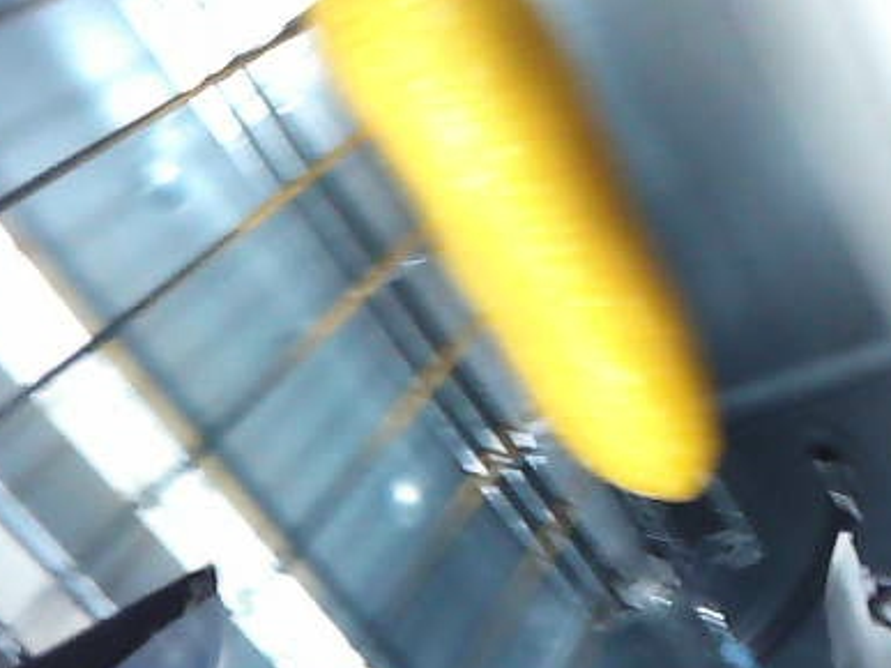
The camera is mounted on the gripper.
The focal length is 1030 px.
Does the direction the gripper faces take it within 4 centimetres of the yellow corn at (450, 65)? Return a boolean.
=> False
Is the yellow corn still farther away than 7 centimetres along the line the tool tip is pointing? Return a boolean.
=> True
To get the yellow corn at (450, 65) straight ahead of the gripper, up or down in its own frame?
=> Up
